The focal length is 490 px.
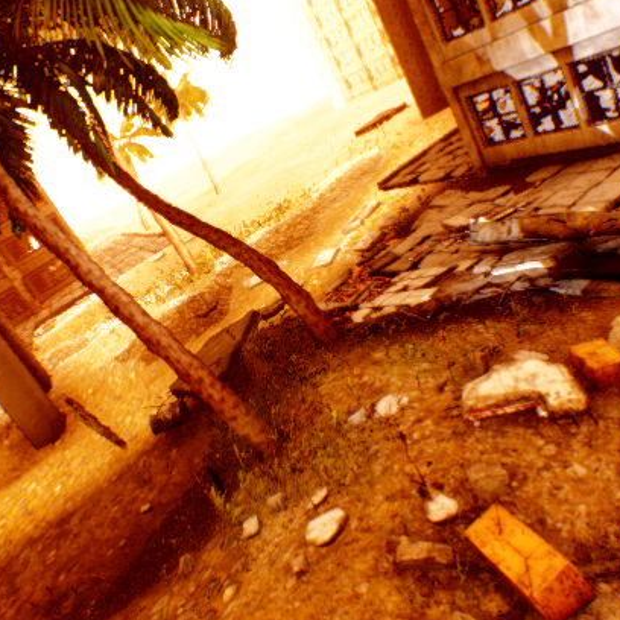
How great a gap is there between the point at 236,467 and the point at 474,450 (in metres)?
5.01

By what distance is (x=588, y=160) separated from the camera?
12.2 m

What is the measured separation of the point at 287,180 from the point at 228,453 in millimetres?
25817

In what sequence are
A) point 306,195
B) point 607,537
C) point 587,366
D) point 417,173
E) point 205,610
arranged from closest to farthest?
point 607,537, point 205,610, point 587,366, point 417,173, point 306,195

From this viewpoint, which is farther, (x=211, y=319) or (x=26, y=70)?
(x=211, y=319)

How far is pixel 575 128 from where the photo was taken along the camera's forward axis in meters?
12.0

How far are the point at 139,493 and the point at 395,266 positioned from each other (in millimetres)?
8009

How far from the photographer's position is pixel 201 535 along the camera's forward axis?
24.6 feet

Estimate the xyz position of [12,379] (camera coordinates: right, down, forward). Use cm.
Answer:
(-998, 231, 1532)

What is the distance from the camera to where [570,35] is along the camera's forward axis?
34.8ft

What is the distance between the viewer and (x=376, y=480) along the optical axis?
5496 mm

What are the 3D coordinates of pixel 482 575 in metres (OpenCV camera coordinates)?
(1.32, 2.08, 4.19)

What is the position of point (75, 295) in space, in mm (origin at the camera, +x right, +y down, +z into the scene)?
(-15317, -952, 29877)

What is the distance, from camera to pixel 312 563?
4834mm

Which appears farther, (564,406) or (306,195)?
(306,195)

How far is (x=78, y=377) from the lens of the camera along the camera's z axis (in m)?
18.8

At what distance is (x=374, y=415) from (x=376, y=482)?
1.18 metres

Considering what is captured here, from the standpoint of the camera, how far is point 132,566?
8.30 metres

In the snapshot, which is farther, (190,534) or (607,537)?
(190,534)

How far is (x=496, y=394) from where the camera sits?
5.73 meters

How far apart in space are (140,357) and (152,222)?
124 ft

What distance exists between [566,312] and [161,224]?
17.1m

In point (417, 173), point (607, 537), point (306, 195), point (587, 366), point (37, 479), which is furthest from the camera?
point (306, 195)
